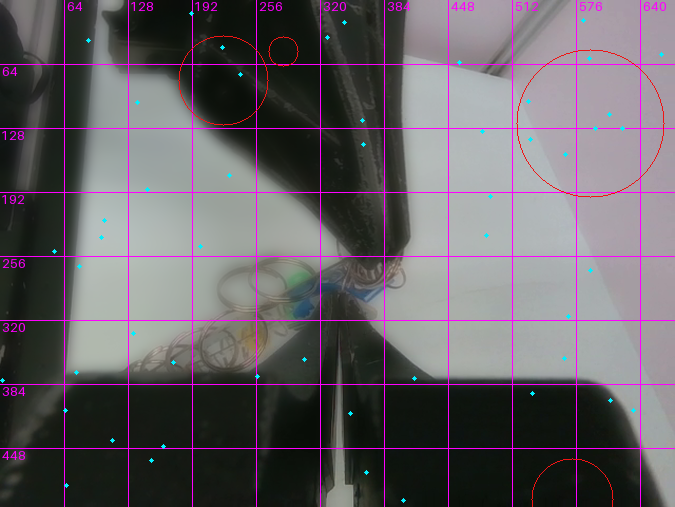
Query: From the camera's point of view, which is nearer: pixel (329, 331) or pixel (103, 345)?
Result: Pixel (329, 331)
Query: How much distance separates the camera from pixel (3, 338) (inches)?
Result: Around 12.6 inches
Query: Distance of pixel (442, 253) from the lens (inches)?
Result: Around 20.9 inches
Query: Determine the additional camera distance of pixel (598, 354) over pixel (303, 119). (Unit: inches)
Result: Around 17.0 inches
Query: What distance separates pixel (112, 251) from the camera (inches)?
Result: Around 15.1 inches
